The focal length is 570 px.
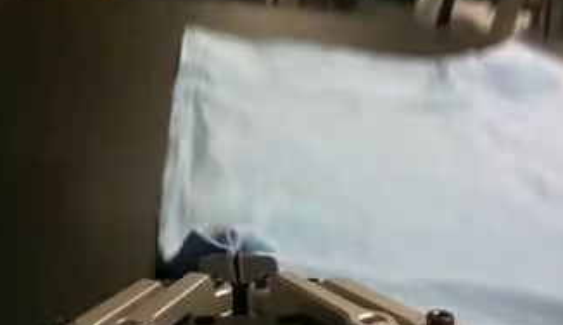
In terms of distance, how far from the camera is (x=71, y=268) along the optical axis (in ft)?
1.016

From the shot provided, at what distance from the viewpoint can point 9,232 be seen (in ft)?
1.062

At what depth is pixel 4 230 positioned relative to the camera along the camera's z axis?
0.324 m

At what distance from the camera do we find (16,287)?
289mm

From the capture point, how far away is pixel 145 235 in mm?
344

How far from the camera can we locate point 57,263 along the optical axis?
311 millimetres
